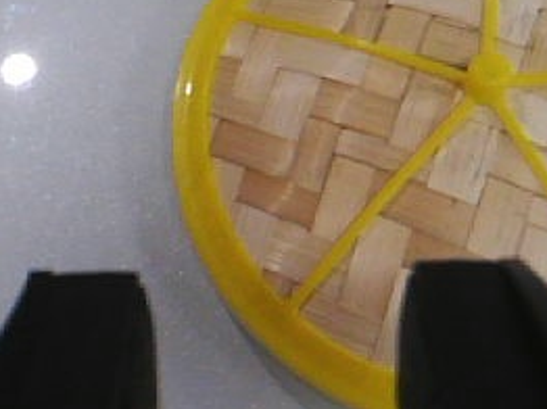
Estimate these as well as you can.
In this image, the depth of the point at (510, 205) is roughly 33.8 centimeters.
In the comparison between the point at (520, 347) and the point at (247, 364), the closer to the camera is the point at (520, 347).
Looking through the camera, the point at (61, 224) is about 38.1 centimeters away.
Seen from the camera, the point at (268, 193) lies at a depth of 35.5 centimeters.
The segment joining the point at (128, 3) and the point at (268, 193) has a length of 11.3 centimeters.
